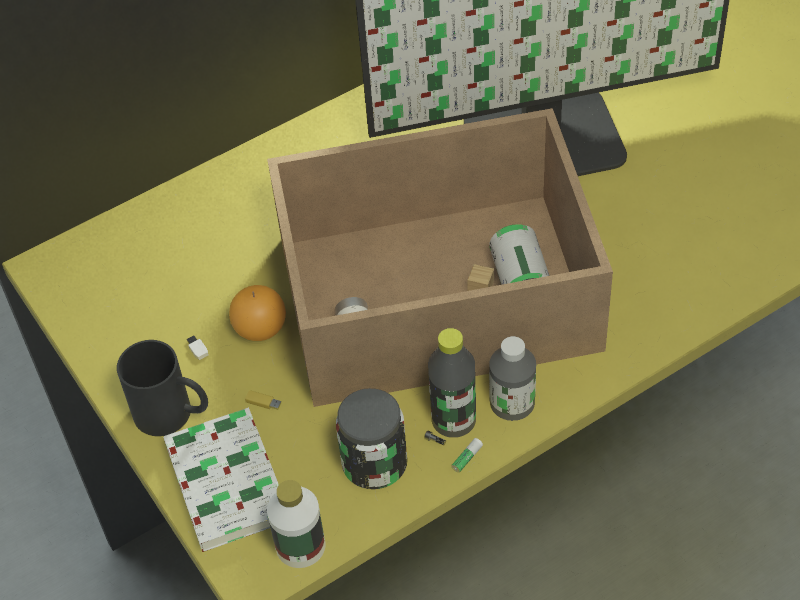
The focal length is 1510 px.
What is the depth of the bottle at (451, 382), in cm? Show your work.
Real size ≈ 5.9 cm
Edge pixels: (429, 384), (475, 381)
Apparent size = sqrt((475 - 429)^2 + (384 - 381)^2) = 46 px
Distance = focal length * real size / apparent size = 1510 * 5.9 / 46 = 193.7 cm
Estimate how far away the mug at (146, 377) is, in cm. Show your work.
Real size ≈ 12.5 cm
Edge pixels: (126, 349), (182, 425)
Apparent size = sqrt((182 - 126)^2 + (425 - 349)^2) = 94 px
Distance = focal length * real size / apparent size = 1510 * 12.5 / 94 = 200.8 cm
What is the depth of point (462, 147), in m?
2.090
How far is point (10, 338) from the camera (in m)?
3.175
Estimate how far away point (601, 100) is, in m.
2.312
